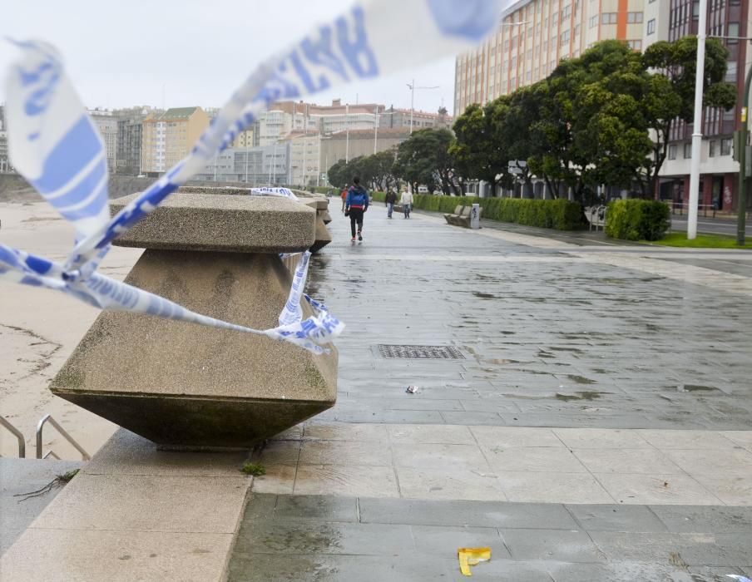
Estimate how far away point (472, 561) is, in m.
3.484
